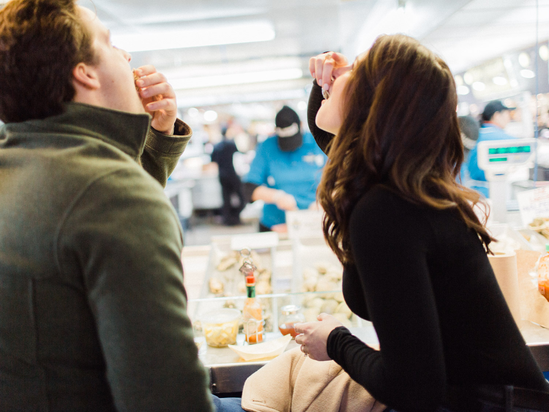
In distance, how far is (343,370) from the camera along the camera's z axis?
116cm

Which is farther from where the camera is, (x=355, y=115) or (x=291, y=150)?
(x=291, y=150)

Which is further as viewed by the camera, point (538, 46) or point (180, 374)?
point (538, 46)

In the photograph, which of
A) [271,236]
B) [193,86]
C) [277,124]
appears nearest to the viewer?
[271,236]

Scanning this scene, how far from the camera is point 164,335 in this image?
671 mm

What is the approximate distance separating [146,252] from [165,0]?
9.78 ft

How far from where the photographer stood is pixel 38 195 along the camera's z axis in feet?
2.28

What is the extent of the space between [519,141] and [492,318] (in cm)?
181

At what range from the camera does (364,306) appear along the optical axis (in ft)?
3.33

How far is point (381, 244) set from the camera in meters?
0.80

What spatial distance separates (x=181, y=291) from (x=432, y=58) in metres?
0.76

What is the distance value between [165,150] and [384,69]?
77cm

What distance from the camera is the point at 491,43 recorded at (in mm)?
4176

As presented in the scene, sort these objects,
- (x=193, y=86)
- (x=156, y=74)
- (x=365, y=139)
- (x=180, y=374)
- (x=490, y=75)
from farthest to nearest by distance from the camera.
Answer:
(x=193, y=86) → (x=490, y=75) → (x=156, y=74) → (x=365, y=139) → (x=180, y=374)

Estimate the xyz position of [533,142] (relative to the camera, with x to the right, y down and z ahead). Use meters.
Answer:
(1.51, -0.37, 2.32)

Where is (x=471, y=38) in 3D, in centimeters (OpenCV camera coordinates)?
(196, -166, 395)

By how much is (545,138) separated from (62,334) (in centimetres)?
315

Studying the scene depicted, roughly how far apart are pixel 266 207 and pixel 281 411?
238cm

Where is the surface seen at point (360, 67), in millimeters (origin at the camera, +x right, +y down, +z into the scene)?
(207, -333, 961)

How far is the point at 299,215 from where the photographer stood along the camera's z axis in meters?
2.61

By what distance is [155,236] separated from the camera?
0.69m

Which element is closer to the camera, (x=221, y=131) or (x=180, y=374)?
(x=180, y=374)

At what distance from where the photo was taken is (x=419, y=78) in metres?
0.90
